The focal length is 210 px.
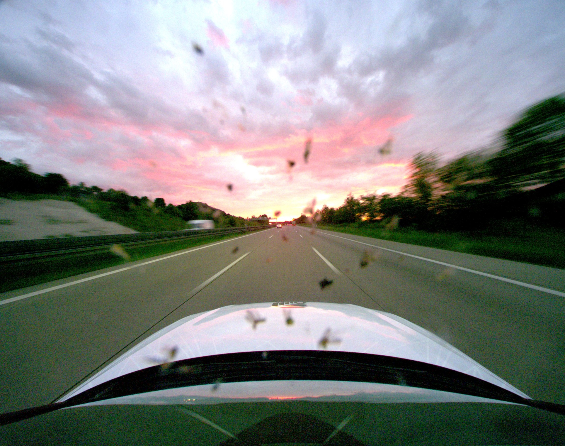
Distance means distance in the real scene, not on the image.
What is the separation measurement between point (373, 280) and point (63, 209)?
6130 cm

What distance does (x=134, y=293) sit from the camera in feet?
15.7

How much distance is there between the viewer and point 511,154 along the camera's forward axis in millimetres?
14668

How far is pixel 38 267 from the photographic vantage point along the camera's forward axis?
22.9 feet

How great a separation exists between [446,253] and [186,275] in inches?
436

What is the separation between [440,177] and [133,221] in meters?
63.1

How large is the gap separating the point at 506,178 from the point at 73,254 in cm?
2318

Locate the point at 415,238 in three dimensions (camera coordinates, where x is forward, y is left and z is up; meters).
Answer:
(15.22, -9.28, -1.18)

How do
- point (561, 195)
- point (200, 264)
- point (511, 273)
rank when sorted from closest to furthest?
point (511, 273)
point (200, 264)
point (561, 195)

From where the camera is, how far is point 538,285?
15.9 ft

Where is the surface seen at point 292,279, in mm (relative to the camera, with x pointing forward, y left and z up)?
(5737, -166, -1559)

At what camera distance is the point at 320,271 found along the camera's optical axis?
261 inches

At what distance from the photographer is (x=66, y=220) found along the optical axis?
125 feet

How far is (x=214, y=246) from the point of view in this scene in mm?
15502

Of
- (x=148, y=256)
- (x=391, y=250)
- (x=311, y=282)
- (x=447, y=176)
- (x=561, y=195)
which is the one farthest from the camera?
(x=447, y=176)

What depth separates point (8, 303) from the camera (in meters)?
4.35

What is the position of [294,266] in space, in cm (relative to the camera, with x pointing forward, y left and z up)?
(745, -28, -157)

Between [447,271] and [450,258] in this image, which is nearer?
[447,271]

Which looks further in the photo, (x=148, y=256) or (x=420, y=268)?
(x=148, y=256)

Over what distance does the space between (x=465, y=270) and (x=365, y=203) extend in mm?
44274

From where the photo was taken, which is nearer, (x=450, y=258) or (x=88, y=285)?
(x=88, y=285)

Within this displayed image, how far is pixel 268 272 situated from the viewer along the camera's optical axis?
6754mm

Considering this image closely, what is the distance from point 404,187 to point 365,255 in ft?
57.4
